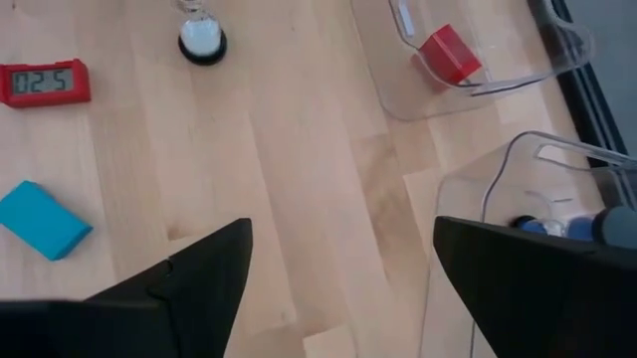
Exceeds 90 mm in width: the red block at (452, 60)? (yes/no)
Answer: No.
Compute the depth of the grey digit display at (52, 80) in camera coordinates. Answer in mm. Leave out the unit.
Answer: 280
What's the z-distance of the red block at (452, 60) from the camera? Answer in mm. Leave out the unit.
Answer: 319
